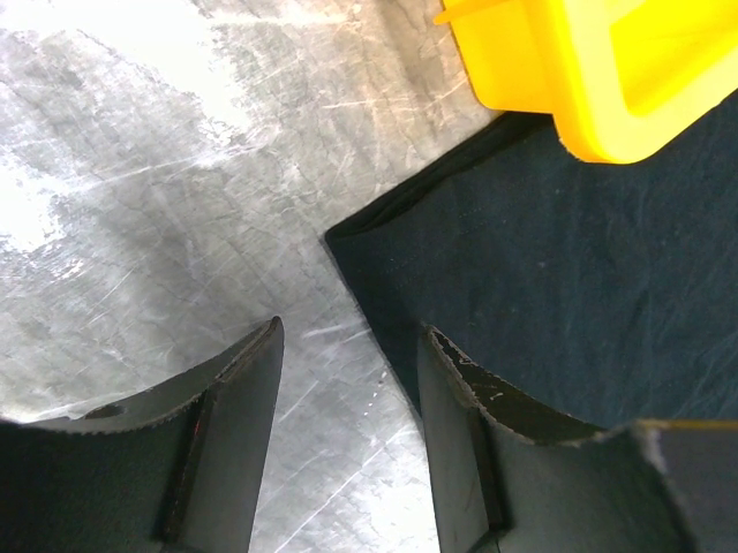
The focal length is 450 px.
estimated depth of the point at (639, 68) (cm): 13.3
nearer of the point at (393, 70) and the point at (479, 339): point at (393, 70)
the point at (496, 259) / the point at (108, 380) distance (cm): 14.2
